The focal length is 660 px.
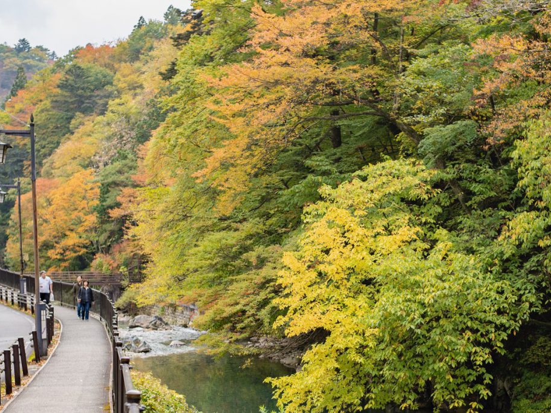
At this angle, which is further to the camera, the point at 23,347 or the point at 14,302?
the point at 14,302

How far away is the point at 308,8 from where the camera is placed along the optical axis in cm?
1975

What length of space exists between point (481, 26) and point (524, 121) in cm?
372

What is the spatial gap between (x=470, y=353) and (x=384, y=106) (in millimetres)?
8705

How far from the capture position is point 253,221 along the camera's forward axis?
72.9 feet

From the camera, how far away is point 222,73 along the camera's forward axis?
24374 millimetres

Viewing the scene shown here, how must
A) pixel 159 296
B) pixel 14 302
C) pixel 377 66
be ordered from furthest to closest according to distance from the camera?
pixel 14 302 > pixel 159 296 > pixel 377 66

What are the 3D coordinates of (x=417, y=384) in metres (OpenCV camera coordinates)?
(3.96, 5.00, 18.35)

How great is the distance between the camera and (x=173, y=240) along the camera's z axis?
25.6m

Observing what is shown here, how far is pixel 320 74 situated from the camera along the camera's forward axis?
19.3 meters

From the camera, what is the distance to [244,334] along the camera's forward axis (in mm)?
21078

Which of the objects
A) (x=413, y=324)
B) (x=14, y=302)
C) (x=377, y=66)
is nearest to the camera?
(x=413, y=324)

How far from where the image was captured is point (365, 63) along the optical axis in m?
22.6

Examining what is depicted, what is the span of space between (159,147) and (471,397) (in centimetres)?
1675

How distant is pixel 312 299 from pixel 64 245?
42.8 meters

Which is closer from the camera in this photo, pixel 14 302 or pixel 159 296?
pixel 159 296

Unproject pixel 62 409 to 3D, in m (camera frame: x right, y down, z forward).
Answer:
(-3.80, 3.62, 11.69)

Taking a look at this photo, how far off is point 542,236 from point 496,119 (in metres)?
3.08

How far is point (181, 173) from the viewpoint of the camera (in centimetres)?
2651

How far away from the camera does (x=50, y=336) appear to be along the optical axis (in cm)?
2020

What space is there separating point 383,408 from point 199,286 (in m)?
8.00

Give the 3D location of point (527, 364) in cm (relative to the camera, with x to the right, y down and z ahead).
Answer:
(688, 433, 1791)
